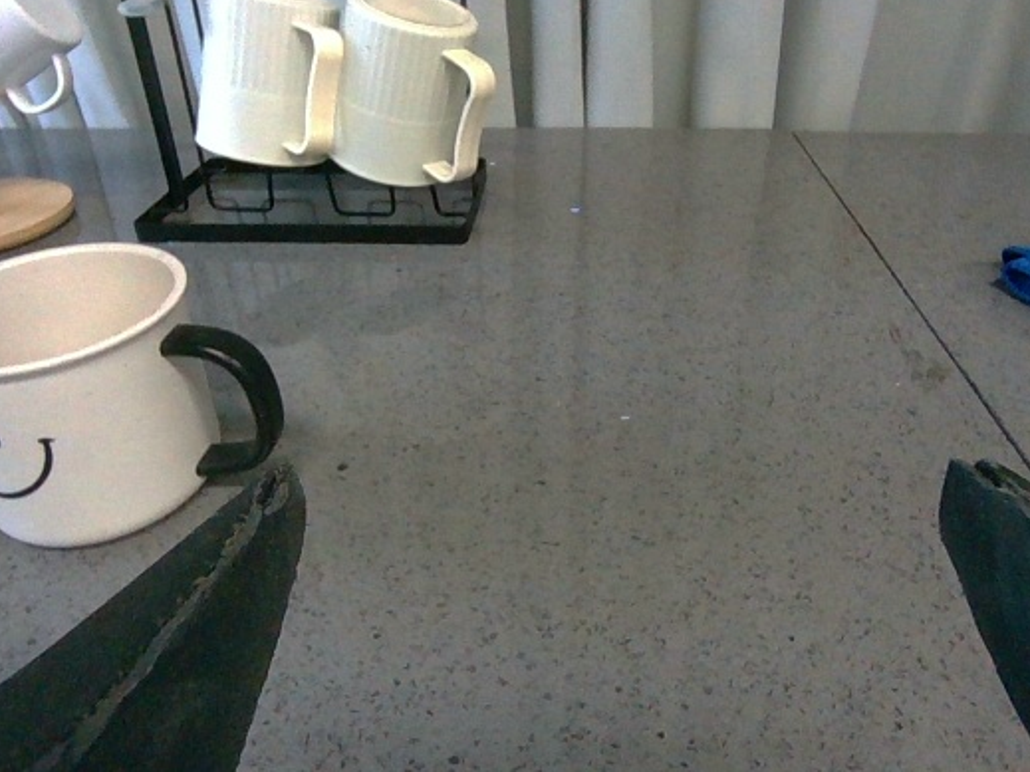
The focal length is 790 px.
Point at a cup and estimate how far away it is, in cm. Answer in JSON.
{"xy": [54, 360], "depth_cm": 25.0}
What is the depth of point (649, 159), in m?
0.66
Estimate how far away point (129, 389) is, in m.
0.27
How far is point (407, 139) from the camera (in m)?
0.46
